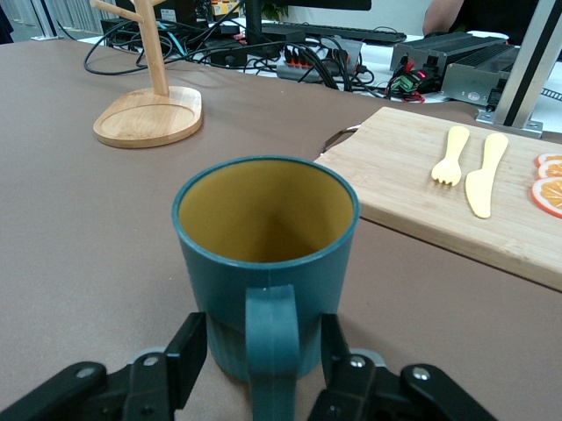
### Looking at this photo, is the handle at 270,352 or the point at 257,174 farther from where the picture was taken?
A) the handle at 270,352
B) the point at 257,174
B

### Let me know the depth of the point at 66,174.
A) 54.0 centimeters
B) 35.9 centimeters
B

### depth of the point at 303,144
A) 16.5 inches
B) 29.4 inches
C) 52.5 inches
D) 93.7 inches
A

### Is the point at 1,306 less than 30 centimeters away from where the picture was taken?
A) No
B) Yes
B

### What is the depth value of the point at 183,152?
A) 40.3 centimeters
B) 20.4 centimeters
A

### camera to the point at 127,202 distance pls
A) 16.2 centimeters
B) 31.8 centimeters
B

